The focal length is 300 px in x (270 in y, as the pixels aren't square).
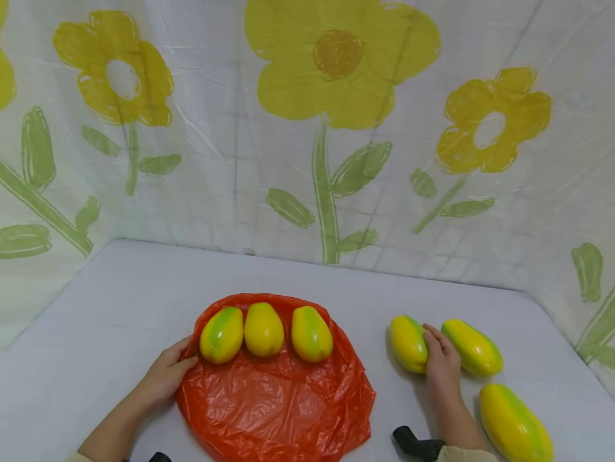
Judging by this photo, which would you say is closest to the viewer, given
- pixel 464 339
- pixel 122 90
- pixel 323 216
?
pixel 122 90

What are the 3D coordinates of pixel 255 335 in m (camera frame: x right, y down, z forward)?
(-0.084, 0.187, 0.483)

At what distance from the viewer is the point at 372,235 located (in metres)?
0.665

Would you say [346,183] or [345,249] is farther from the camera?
[345,249]

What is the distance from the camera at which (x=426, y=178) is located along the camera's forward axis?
57.1 cm

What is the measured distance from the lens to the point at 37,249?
44.2cm

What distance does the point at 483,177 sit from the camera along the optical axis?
58.0cm

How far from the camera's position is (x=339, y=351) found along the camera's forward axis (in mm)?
506

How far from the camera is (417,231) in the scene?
0.647 meters

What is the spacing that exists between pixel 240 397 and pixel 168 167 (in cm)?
46.4

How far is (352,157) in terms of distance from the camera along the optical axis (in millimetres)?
551

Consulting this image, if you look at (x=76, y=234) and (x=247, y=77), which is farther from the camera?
(x=76, y=234)

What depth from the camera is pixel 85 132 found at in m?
0.486

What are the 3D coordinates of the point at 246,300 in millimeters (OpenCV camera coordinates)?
(-110, 138, 535)

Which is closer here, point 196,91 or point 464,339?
point 196,91

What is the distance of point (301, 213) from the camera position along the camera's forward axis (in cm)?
63.0

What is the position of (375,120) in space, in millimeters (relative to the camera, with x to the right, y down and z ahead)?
(110, -201, 512)

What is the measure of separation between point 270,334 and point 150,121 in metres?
0.453

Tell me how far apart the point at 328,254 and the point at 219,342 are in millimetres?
335

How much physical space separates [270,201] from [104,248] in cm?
38.7

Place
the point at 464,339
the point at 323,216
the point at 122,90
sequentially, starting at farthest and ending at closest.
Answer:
the point at 323,216 > the point at 464,339 > the point at 122,90

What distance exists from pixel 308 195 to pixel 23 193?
0.473 m

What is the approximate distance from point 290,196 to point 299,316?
253mm
